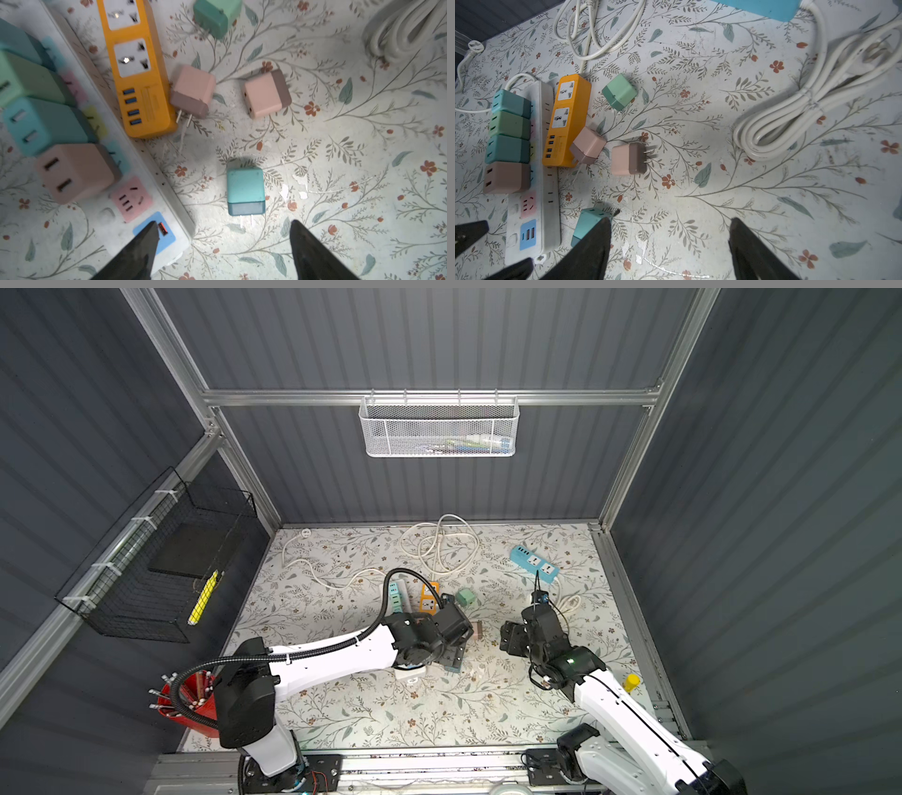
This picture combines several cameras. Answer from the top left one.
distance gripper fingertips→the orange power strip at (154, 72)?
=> 156 millimetres
